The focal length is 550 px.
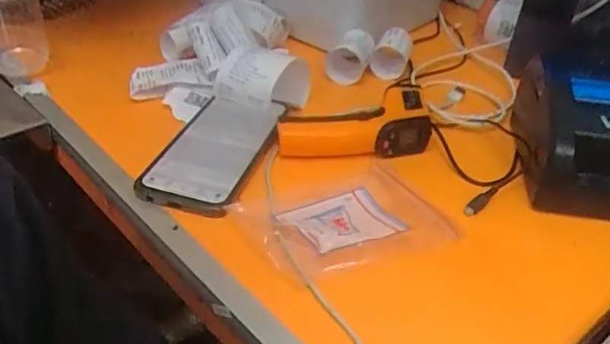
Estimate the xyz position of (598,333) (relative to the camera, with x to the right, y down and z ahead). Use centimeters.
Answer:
(18.4, 10.1, 34.3)

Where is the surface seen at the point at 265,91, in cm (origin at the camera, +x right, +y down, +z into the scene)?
(-3.8, -7.7, 52.6)

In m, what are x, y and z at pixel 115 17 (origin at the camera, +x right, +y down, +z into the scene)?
(-0.229, -0.186, 0.663)

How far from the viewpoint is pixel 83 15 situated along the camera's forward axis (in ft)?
2.19

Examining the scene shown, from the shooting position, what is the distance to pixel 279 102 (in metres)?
0.57

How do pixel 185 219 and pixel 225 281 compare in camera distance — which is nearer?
pixel 225 281

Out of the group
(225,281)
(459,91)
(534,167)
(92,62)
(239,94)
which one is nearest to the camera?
(225,281)

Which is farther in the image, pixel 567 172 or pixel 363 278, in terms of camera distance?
pixel 567 172

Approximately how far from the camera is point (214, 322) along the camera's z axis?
0.39 metres

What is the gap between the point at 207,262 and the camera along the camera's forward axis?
15.53 inches

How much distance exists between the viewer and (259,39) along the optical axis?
0.66m

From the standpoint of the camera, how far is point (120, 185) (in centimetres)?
45.3

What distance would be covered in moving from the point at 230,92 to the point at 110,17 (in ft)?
0.75

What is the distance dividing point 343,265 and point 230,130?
0.19m

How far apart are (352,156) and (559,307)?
0.21 meters

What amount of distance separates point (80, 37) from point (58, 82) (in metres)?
0.06

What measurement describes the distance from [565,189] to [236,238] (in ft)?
0.90

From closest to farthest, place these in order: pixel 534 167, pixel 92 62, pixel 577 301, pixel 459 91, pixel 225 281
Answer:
1. pixel 225 281
2. pixel 577 301
3. pixel 534 167
4. pixel 459 91
5. pixel 92 62

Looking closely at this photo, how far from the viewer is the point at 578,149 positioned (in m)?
0.44

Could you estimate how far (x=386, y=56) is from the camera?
65.8 centimetres

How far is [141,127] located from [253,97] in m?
0.15

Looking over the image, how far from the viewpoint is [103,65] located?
25.71 inches

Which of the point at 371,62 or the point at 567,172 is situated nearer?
the point at 567,172
